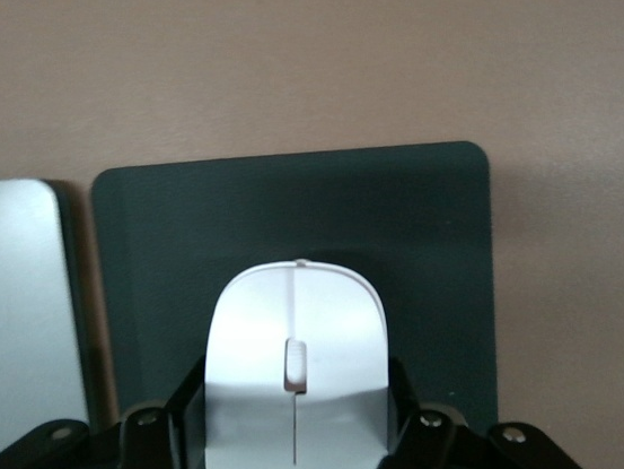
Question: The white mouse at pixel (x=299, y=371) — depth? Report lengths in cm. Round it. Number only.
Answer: 13

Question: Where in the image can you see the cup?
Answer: Not in frame.

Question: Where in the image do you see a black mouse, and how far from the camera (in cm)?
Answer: Not in view.

